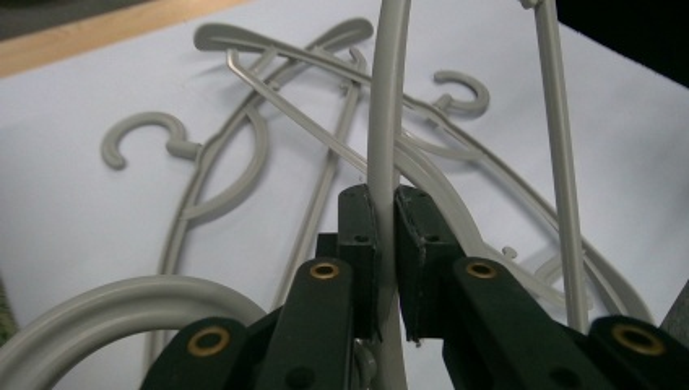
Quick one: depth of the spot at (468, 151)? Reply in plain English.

Depth: 31.2 centimetres.

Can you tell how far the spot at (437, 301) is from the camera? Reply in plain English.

Maybe 7.6 centimetres.

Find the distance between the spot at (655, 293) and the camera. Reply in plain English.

Maybe 25.2 centimetres.

